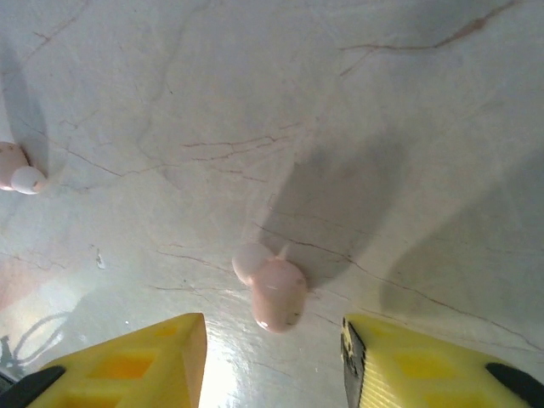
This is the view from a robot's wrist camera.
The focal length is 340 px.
Along the approach direction, how far is the pink earbud at (274, 291) past the fingertips (cm)? Don't use digits.
One centimetre.
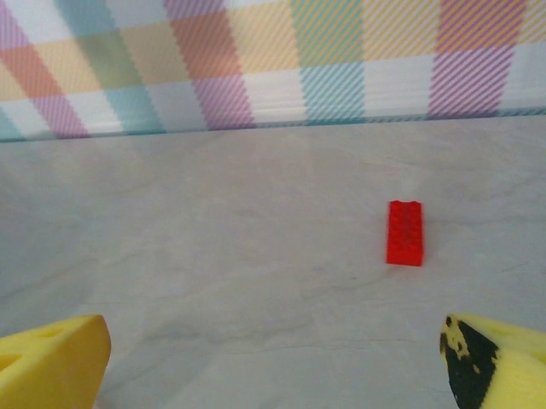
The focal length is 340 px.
Along the approach direction, how far is the red studded plastic brick past the fingertips (cm)? Don't use digits.
Twenty centimetres.
